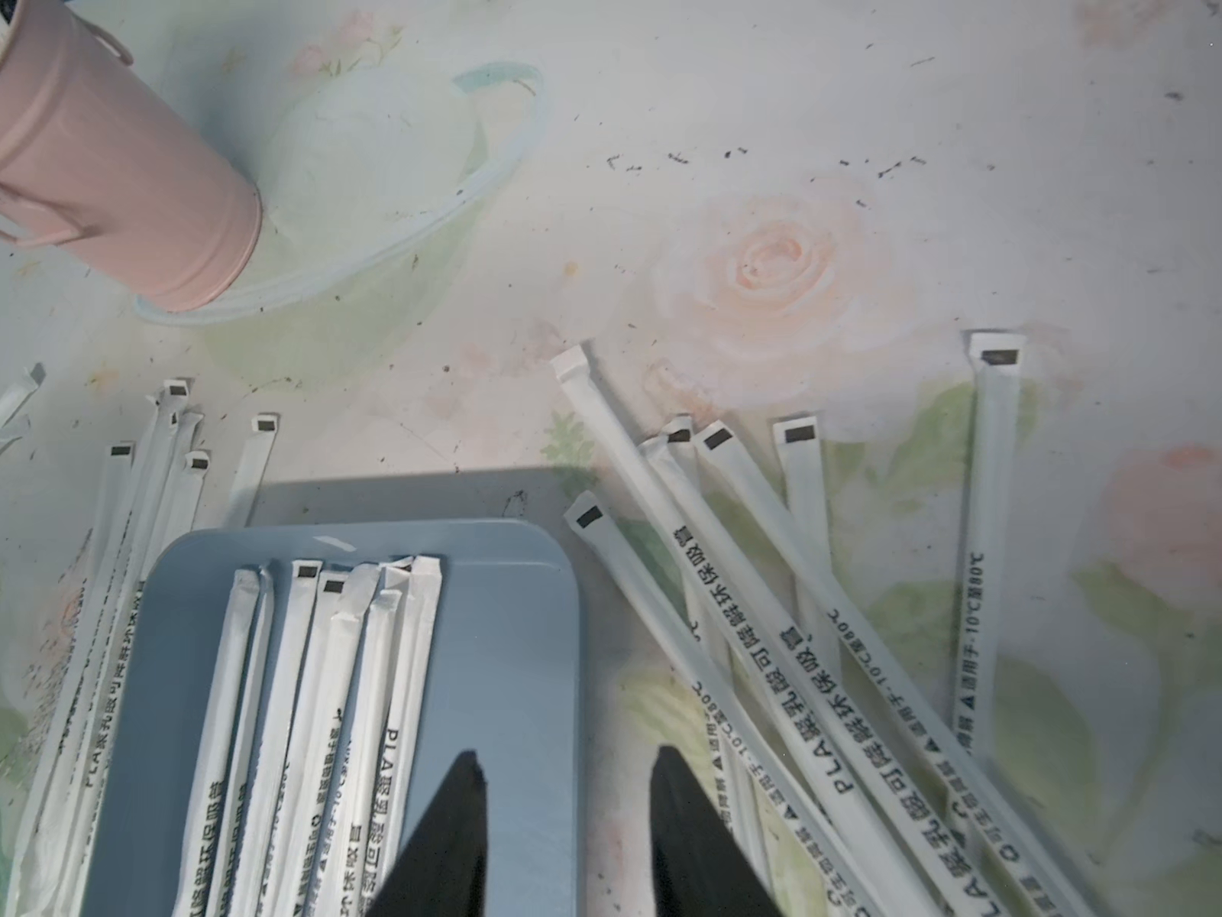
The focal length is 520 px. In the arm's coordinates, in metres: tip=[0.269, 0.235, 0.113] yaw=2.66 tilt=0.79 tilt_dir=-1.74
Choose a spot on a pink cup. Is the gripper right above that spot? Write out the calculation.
Pink cup: at (60, 147)
Where the gripper would land: (639, 702)
Gap right in the picture ≈ -0.229 m
Gap up in the picture ≈ 0.211 m
Picture right, in the arm's axes = (cos(yaw), sin(yaw)) = (cos(2.66), sin(2.66)) = (-0.886, 0.463)
Picture up, in the arm's axes = (-sin(yaw), cos(yaw)) = (-0.463, -0.886)
Move = gap right * picture right + gap up * picture up = -0.229 * (-0.886, 0.463) + 0.211 * (-0.463, -0.886) = (0.105, -0.293) m
New position = tip + move = (0.269, 0.235) + (0.105, -0.293) = (0.374, -0.058) m
Distance to move = sqrt(0.105^2 + (-0.293)^2) = 0.311 m
Lined up (within 0.02 m)? 0.311 >= 0.02, so no
